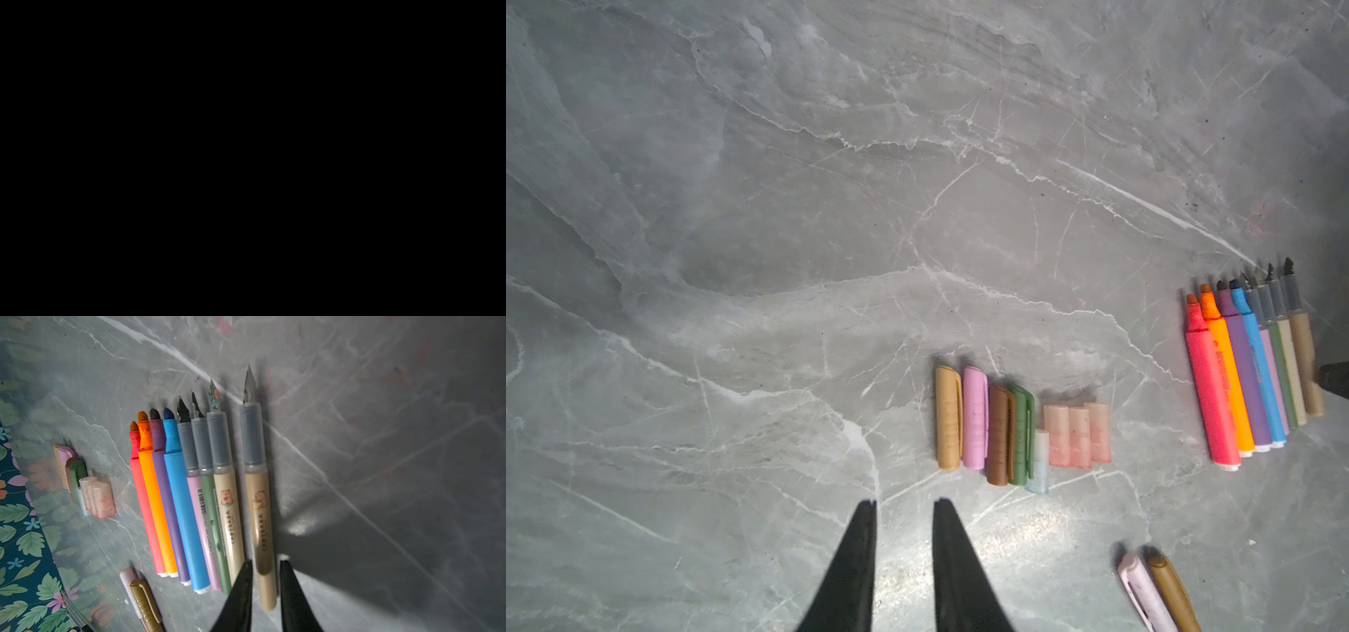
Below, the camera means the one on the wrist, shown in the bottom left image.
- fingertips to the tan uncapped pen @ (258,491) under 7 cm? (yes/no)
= yes
